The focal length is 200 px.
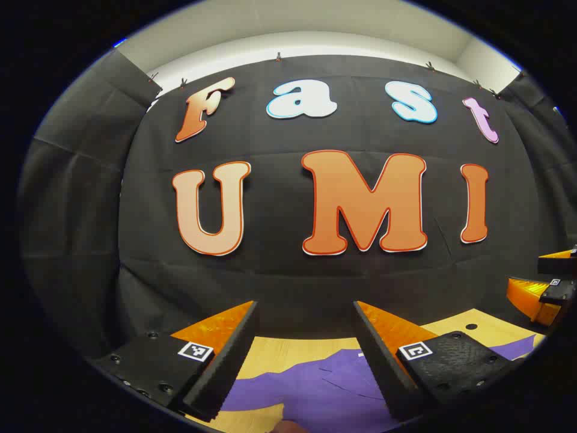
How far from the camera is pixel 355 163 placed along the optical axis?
50.2cm

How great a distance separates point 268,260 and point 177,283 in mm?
386

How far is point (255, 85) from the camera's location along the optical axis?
0.61 m

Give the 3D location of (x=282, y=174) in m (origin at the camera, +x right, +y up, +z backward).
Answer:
(-0.019, 0.140, -0.546)

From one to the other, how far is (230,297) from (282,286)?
7.77 inches

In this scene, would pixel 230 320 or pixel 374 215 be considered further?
pixel 374 215

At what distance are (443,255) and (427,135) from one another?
0.45 m

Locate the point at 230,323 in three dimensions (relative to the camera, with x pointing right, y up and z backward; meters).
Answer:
(-0.040, -0.080, -0.105)

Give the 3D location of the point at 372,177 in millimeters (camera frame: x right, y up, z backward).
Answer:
(234, 127, -490)

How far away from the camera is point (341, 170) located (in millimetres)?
505

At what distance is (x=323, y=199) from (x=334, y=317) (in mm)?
444

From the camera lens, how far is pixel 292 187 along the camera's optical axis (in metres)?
0.54

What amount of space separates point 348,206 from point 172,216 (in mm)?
597

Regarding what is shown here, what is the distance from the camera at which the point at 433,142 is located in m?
0.45

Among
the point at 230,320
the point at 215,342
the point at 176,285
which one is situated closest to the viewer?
the point at 215,342

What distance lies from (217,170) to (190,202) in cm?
15.7

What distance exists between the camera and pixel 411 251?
0.48 m

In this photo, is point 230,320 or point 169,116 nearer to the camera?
point 230,320

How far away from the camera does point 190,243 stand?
0.59 m

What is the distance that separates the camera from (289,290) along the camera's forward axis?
21.96 inches

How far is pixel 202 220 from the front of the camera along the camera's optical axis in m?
0.59

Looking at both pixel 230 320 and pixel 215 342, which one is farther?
pixel 230 320

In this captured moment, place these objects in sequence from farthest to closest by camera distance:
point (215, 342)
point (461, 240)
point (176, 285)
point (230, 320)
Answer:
point (176, 285)
point (461, 240)
point (230, 320)
point (215, 342)
